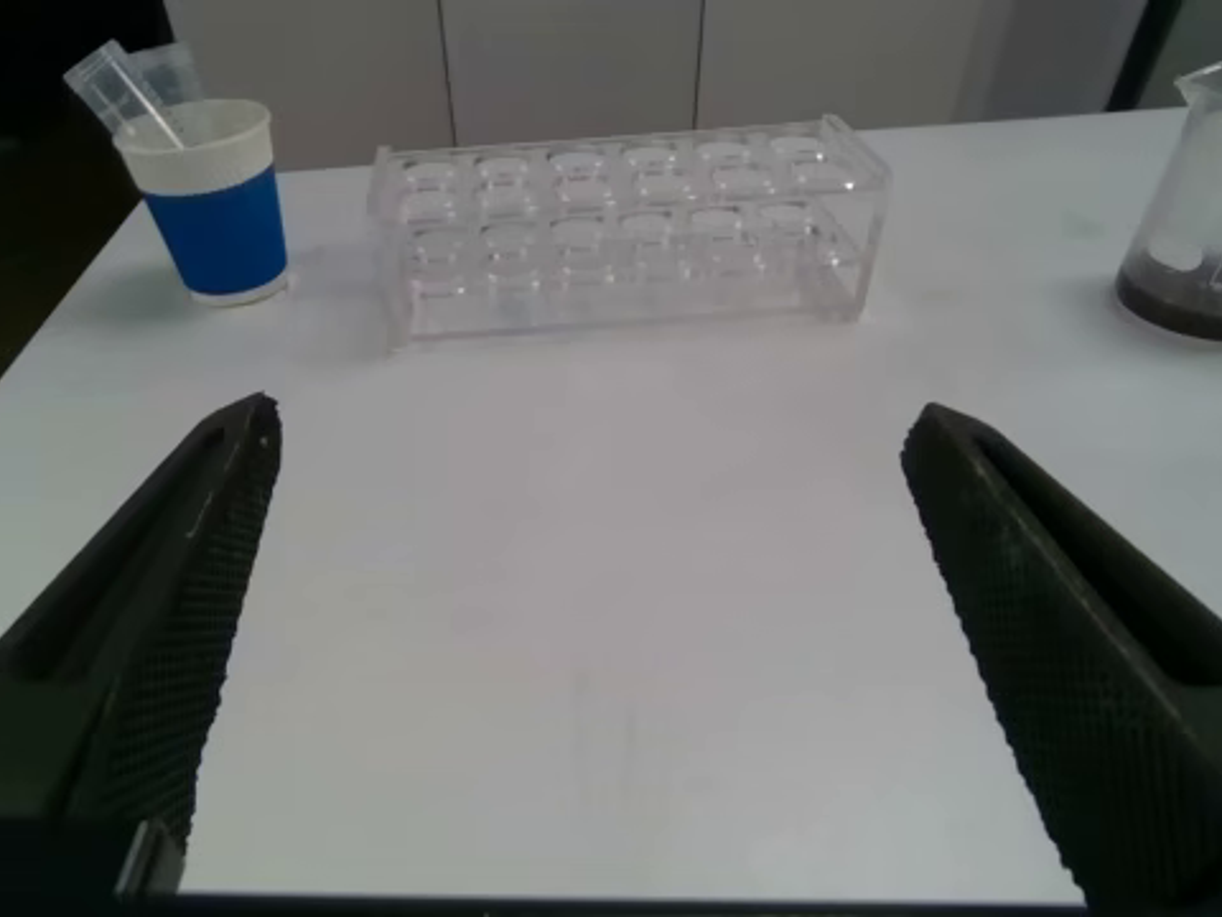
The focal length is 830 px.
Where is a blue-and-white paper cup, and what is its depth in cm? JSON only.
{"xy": [204, 182], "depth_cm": 40.5}
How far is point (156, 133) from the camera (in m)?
0.424
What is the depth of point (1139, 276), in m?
0.388
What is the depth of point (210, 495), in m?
0.094
